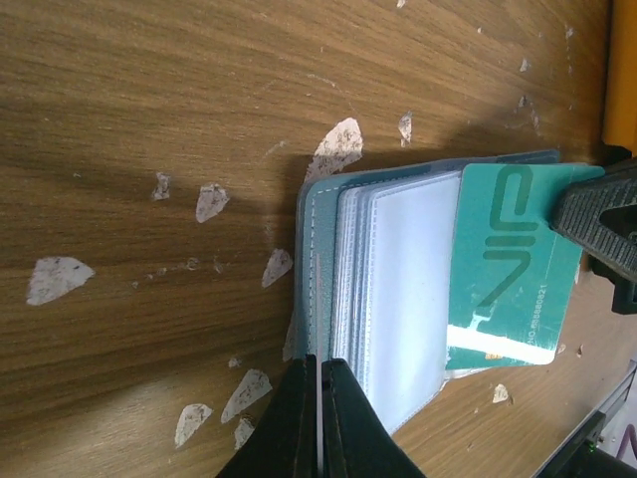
### What is the depth value of the spot at (x=74, y=138)? No need to be exact.
71 mm

### Between the spot at (x=558, y=186) and the spot at (x=220, y=36), which is at greater depth?
the spot at (x=558, y=186)

### Check the photo: how much farther is the spot at (x=626, y=372) than the spot at (x=259, y=319)? No need to be exact.
499 mm

